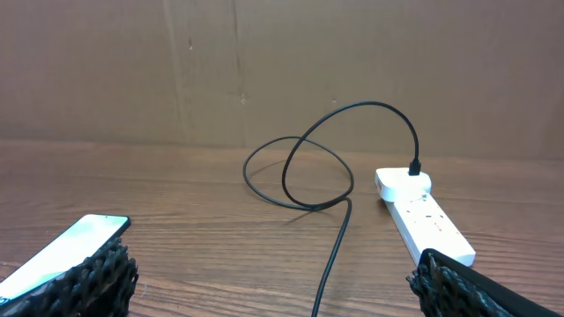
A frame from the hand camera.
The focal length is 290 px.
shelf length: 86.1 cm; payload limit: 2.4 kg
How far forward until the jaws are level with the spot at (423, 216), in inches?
9.3 inches
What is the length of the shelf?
86.1 cm
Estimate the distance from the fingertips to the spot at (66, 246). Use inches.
15.2 inches
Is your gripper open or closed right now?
Open
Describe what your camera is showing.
A looped black cable runs into a white device on a brown wood-grain surface, with a flat, pale rectangular object at the left and two dark gripper fingers at the bottom corners.
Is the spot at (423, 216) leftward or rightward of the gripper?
Right
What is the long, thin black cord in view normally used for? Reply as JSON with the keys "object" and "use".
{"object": "black cable", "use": "carrying electrical power or signals to a device"}
